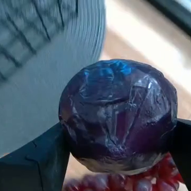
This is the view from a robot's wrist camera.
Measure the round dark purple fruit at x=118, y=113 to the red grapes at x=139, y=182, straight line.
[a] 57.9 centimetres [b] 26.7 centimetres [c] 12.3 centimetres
[c]

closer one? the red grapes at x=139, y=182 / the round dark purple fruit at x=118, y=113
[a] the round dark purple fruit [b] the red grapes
[a]

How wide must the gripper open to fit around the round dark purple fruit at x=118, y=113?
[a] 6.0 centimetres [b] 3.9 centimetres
[a]

